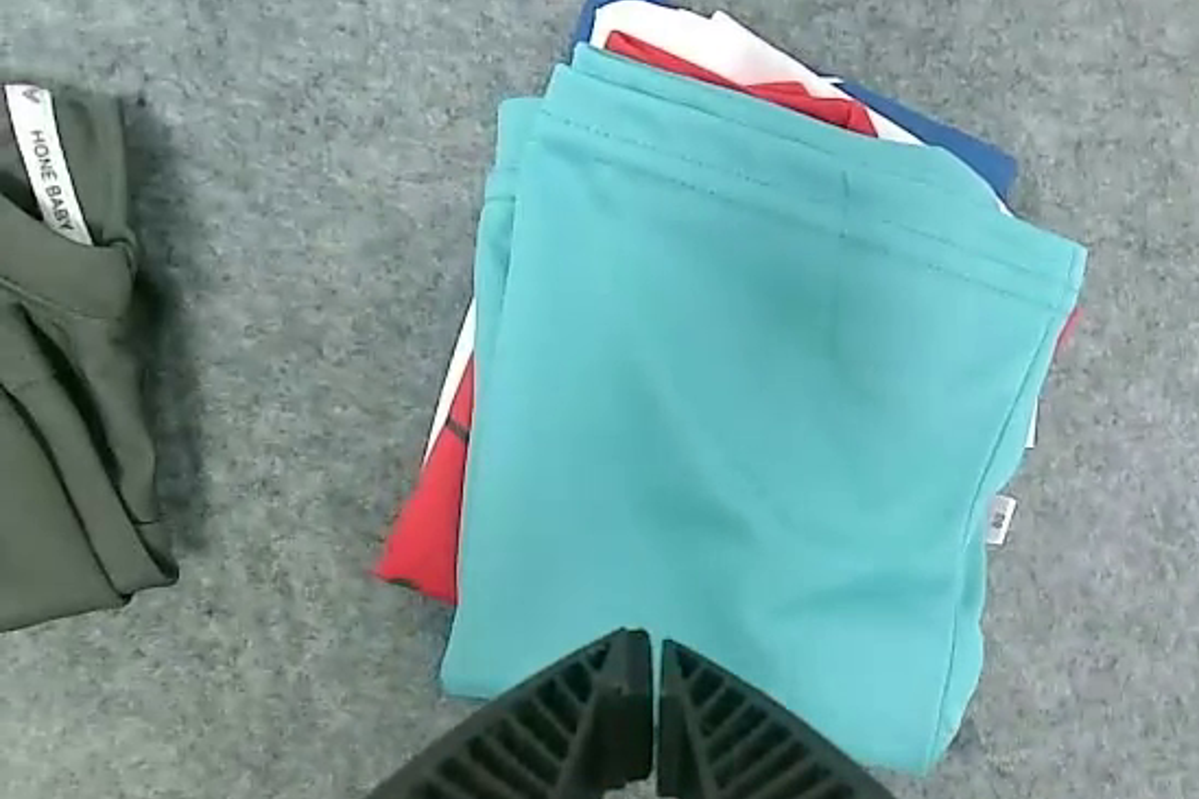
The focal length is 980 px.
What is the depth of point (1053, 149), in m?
0.35
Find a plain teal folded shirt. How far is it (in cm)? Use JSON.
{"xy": [754, 435], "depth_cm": 25.7}
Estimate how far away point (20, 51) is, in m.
0.26
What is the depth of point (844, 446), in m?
0.26
